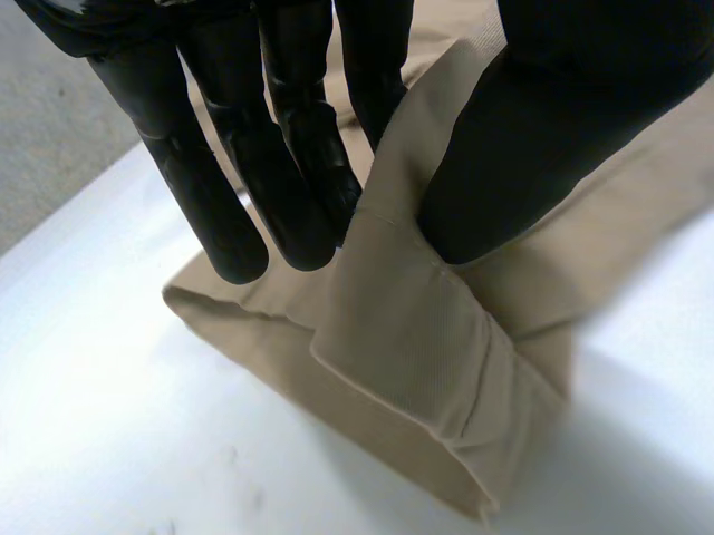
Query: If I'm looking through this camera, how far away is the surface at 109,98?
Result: Around 22.8 inches
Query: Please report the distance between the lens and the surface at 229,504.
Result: Around 6.8 inches
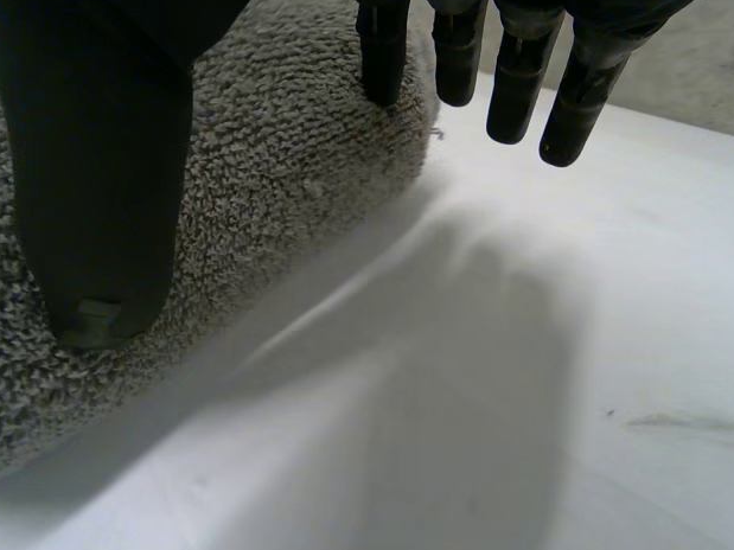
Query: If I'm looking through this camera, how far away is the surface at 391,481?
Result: Around 4.5 inches
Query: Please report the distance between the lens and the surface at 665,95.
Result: Around 20.6 inches
